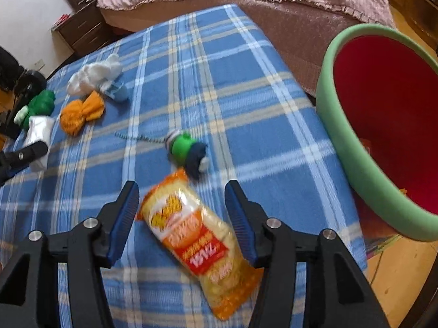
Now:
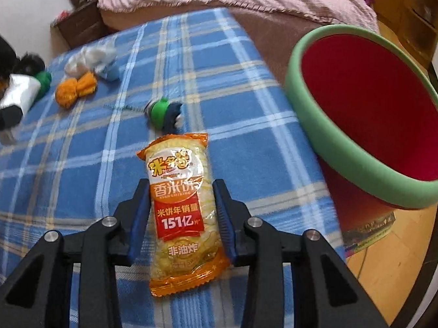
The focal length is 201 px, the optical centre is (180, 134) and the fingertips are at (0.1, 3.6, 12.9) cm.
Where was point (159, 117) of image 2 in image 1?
[181, 155]
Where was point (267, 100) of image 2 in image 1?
[302, 126]
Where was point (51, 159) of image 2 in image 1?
[65, 196]
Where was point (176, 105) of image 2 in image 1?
[200, 148]
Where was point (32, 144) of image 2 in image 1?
[42, 176]
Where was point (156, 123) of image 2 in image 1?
[177, 158]
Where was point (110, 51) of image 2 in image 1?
[115, 65]
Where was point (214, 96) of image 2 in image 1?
[241, 123]
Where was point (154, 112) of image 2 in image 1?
[175, 149]
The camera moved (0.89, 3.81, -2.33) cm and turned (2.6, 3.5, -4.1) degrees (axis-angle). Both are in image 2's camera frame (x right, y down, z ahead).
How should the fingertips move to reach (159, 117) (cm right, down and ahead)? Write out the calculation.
Match in image 1: (181, 155)
Lens distortion: small
With the camera's turn undone = (181, 155) rotated by (-2.6, -3.5, 4.1) degrees = (167, 164)
Shift in y = 164 - 117 = 47 px
Pixels from centre = 164 - 134 = 30 px
Depth = (focal length * move down - pixels from centre * move ahead) / shift = (201 * 3.81 - 30 * (-2.33)) / 47 = (765.81 - (-69.9)) / 47 = 835.71 / 47 = 17.8 cm
Right of the camera = (x - centre x) * depth / focal length = (159 - 180) * 17.8 / 201 = -1.9 cm
Down from the camera = (y - centre y) * depth / focal length = (117 - 134) * 17.8 / 201 = -1.5 cm
From the fingertips = (right, down, depth) - fingertips = (-1.9, -1.5, 17.8) - (0.1, 3.6, 12.9) = (-2.0, -5.1, 4.9) cm
Between the fingers? no
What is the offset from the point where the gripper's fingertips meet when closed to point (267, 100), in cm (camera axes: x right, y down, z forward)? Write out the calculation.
Match in image 1: (302, 126)
Lens distortion: too large to triangulate
Depth ≈ 16.9 cm
Right of the camera ≈ 8.0 cm
Down from the camera ≈ -3.1 cm
From the fingertips = (right, down, depth) - fingertips = (8.0, -3.1, 16.9) - (0.1, 3.6, 12.9) = (7.9, -6.7, 4.0) cm
Between the fingers? no
